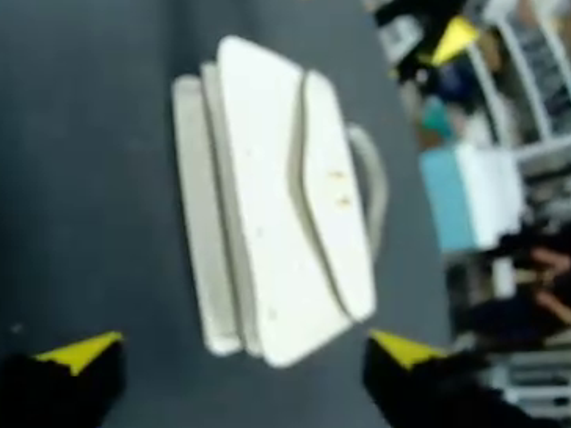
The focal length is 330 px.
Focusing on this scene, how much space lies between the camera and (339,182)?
0.792 ft

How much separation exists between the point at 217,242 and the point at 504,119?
112.48 inches

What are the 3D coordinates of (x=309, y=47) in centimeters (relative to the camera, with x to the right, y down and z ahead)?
(3.2, -19.1, 35.1)

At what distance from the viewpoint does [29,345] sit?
0.127 metres

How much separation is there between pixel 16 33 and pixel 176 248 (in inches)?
7.27

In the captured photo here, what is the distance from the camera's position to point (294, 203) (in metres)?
0.204

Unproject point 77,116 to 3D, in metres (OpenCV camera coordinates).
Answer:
(-0.124, -0.060, 0.168)

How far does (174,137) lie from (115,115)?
44mm

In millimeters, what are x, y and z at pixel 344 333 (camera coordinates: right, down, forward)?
(58, 113, 302)

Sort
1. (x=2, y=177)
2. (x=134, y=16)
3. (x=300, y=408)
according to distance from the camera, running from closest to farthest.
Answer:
(x=2, y=177), (x=134, y=16), (x=300, y=408)

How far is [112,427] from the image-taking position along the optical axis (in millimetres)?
147

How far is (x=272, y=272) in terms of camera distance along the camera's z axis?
0.597ft

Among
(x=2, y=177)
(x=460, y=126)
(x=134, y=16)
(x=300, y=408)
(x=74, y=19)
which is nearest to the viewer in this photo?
(x=2, y=177)

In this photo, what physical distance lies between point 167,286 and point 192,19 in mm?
217

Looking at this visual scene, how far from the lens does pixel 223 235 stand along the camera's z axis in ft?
0.643

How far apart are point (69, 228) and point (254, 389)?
0.558 ft

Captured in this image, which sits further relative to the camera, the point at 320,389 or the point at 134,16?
the point at 320,389

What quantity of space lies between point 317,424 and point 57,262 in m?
0.253

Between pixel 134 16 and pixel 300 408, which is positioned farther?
pixel 300 408

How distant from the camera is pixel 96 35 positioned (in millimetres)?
181

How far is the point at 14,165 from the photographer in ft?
0.451

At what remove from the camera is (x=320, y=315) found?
20.6cm

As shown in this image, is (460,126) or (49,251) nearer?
(49,251)
